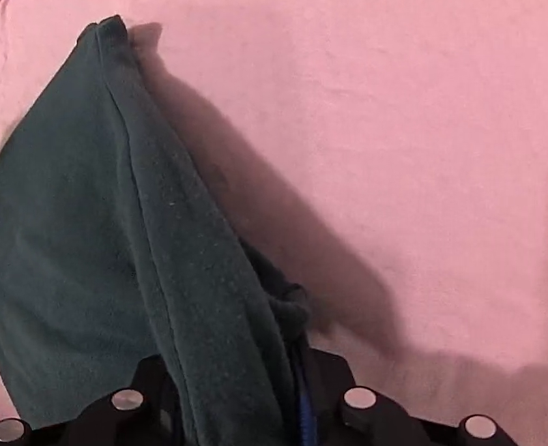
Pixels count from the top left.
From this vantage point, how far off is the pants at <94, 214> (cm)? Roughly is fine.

Somewhere near 17cm.

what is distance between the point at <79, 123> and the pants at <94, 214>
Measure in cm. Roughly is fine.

The distance is about 5cm.

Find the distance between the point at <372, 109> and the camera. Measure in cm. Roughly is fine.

15cm from the camera.

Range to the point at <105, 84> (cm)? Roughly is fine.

About 18cm.

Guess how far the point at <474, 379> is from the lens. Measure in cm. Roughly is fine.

About 11cm.

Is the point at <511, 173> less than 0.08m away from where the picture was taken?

no

